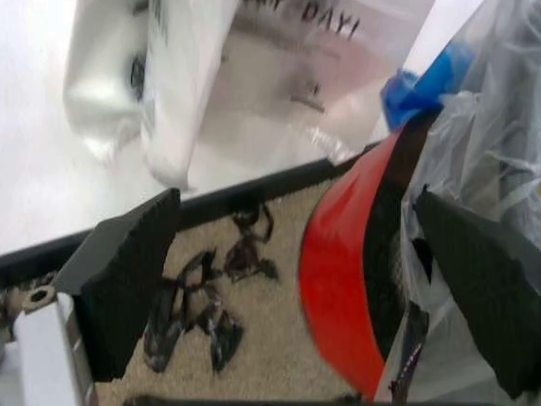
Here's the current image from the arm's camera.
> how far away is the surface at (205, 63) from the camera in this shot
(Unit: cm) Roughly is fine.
19 centimetres or so.
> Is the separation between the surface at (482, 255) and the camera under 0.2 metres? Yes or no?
Yes
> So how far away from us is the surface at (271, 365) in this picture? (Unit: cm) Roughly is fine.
The depth is 43 centimetres.
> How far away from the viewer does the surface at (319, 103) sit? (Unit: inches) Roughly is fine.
That's 13 inches.
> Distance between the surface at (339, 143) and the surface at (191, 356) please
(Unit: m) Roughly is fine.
0.28 metres
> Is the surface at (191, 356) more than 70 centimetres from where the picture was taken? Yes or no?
No
